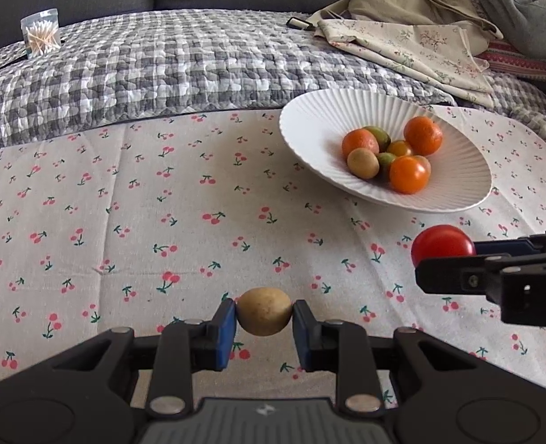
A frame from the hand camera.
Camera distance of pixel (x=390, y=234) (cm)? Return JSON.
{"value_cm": 26}
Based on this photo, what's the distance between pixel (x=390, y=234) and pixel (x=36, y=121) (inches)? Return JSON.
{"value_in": 16}
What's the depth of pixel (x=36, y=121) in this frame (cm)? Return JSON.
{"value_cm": 32}
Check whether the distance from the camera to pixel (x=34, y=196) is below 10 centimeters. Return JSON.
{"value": false}
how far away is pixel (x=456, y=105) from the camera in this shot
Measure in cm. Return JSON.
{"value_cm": 45}
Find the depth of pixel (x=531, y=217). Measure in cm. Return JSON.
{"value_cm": 29}
